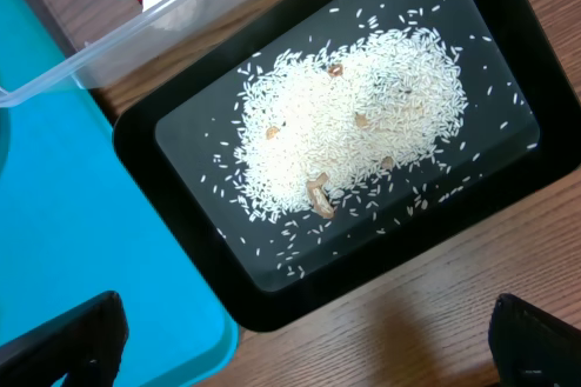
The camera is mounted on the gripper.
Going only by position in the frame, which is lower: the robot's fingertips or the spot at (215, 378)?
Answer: the spot at (215, 378)
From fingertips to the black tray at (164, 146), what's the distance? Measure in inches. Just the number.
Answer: 9.4
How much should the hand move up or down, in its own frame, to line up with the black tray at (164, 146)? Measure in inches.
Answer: down by 1.3
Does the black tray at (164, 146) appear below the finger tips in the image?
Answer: no
